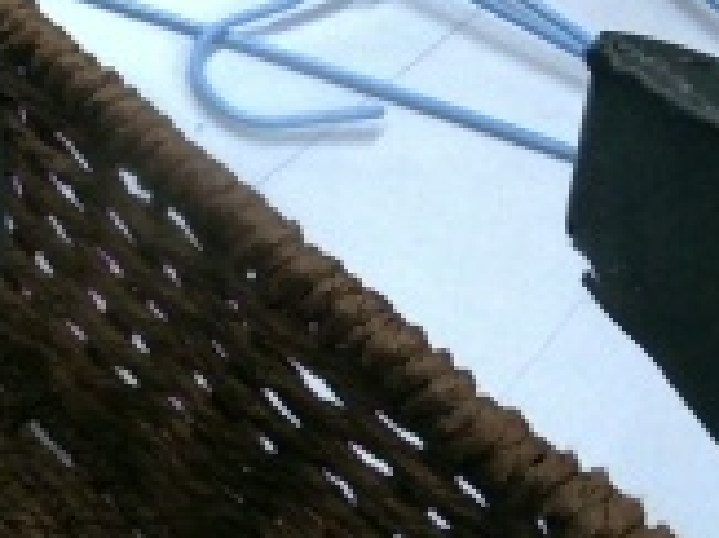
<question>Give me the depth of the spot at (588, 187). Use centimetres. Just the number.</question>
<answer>11.7</answer>
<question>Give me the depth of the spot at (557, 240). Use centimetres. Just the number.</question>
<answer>30.3</answer>
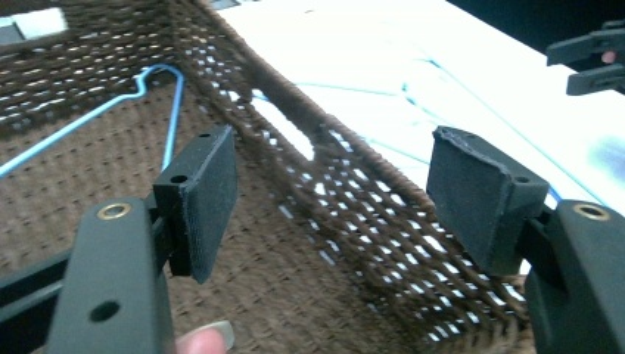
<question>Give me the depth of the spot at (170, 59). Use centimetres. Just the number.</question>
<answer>34.9</answer>
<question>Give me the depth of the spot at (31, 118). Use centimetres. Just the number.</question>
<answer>29.3</answer>
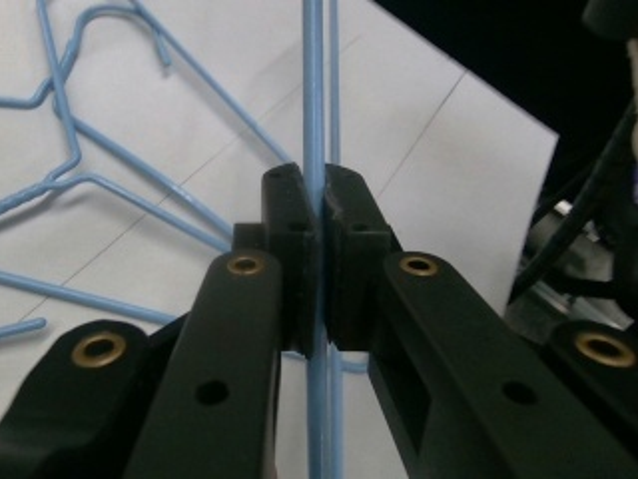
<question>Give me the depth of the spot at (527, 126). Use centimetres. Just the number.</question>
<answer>41.6</answer>
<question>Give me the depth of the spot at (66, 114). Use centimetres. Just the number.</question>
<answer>21.5</answer>
